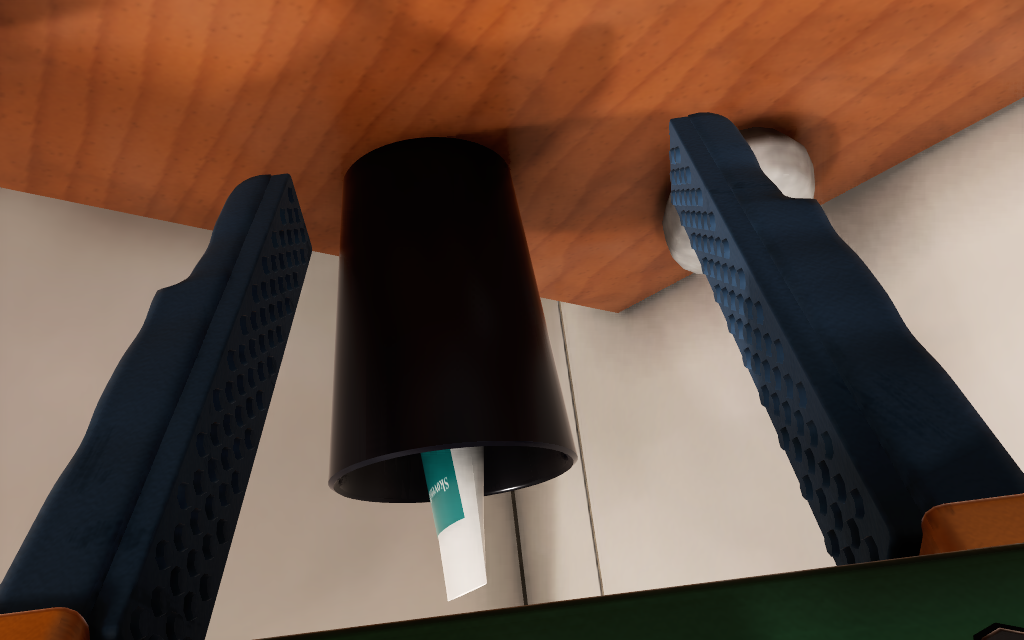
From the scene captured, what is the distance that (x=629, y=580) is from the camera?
1.398 ft

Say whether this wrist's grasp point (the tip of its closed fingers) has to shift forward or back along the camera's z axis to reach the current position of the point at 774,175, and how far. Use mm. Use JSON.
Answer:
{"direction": "forward", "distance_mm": 126}

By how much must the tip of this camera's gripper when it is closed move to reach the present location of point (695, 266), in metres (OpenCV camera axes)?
(0.077, 0.004, 0.179)

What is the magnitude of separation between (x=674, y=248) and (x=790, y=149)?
6.0 cm

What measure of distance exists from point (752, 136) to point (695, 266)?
0.064 m

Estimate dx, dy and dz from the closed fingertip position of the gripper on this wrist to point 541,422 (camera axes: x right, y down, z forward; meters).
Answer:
(0.014, 0.055, 0.088)

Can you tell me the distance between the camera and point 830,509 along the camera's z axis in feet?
0.304

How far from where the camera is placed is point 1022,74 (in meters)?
0.294

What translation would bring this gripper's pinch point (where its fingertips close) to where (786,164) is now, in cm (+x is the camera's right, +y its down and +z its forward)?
(9.7, -2.6, 12.7)

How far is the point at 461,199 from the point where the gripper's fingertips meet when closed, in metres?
0.114

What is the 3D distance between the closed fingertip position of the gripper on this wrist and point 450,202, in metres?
0.112

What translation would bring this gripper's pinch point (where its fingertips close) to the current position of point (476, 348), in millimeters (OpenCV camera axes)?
(-5, 34, 89)

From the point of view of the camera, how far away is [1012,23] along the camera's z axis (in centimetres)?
26.8

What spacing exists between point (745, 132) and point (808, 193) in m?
0.031

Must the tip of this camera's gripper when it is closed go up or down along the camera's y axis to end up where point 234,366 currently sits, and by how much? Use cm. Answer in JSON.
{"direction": "down", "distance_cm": 3.2}

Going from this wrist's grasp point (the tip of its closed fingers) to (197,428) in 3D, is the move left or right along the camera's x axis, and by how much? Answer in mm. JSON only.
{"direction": "left", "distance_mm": 32}

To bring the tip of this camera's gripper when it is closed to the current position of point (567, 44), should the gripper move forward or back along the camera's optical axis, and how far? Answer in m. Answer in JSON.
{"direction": "forward", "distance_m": 0.086}

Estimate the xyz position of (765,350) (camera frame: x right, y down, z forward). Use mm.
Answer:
(32, 4, 111)

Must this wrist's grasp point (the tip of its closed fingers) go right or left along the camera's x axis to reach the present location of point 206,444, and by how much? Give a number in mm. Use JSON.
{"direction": "left", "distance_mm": 31}

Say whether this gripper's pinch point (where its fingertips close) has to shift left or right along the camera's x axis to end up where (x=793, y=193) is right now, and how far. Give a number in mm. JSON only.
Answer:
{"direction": "right", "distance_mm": 101}
